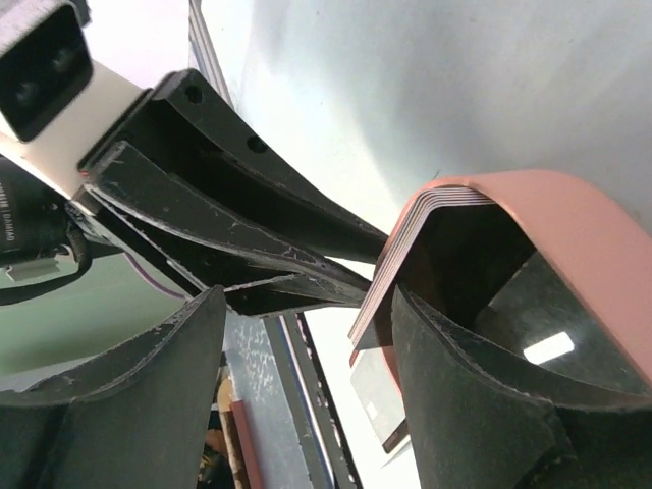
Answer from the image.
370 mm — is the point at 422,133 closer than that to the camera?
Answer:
yes
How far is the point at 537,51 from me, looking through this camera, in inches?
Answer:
5.8 in
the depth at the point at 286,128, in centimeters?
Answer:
37.1 cm
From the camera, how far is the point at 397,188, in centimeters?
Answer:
23.5 cm
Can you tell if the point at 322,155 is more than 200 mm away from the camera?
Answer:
yes
